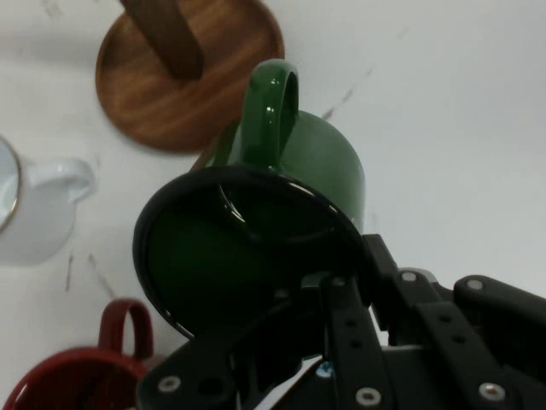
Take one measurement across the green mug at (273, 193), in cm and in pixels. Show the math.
Real span ≈ 10.1 cm
Edges: (144, 288), (346, 140)
Span in the image = √((346 - 144)² + (288 - 140)²) = 250 px
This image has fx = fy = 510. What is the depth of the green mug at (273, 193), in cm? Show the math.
Depth = focal length · real span / span in the image = 510 · 10.1 / 250 = 20.6 cm
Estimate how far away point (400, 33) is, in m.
0.400
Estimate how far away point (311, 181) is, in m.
0.171
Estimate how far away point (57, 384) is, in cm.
29.1
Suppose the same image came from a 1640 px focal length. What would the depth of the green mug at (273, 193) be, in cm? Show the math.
Depth = focal length · real span / span in the image = 1640 · 10.1 / 250 = 66.3 cm
